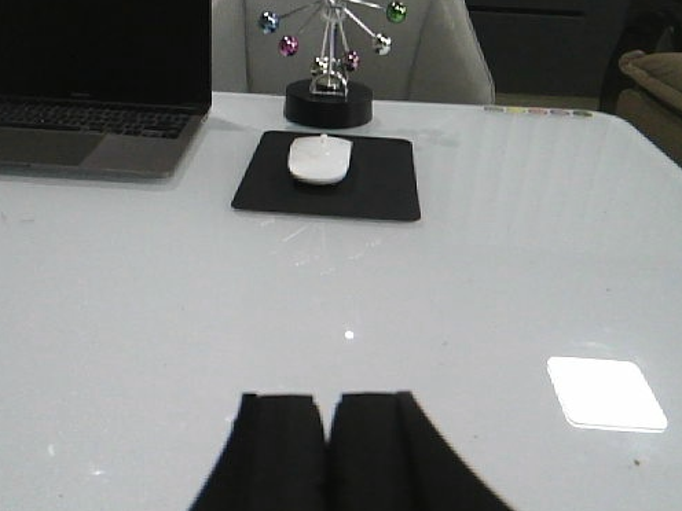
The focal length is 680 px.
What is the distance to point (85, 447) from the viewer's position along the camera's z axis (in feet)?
1.087

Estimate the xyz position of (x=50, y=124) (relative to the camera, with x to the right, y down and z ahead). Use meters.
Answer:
(-0.303, -0.137, 0.700)

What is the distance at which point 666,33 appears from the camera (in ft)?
5.996

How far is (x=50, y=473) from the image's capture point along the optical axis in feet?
1.037

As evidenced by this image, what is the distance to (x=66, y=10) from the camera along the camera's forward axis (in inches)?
29.50

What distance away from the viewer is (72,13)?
750mm

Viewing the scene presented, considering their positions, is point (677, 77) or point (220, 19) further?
point (677, 77)

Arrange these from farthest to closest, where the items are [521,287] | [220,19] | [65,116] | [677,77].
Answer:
[677,77]
[220,19]
[65,116]
[521,287]

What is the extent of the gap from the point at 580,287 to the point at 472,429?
184 millimetres

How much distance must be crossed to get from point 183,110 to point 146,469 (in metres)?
0.526

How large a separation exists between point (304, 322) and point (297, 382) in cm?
6.1

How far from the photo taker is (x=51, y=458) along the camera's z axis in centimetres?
32.4

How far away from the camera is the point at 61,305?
1.430 ft

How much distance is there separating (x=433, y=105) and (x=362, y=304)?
49.2cm

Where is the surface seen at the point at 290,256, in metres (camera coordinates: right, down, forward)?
(-0.038, 0.001, 0.511)

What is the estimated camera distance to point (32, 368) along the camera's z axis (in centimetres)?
38.0

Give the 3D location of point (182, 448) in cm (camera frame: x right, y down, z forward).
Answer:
(-7.9, 9.6, 33.5)

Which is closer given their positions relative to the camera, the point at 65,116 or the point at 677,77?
the point at 65,116

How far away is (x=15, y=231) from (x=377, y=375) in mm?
313

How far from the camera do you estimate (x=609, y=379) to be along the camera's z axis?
1.332ft

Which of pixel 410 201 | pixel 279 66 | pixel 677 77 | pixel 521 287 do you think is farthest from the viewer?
pixel 677 77

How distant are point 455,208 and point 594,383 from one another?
0.242 meters

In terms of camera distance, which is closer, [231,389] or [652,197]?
[231,389]
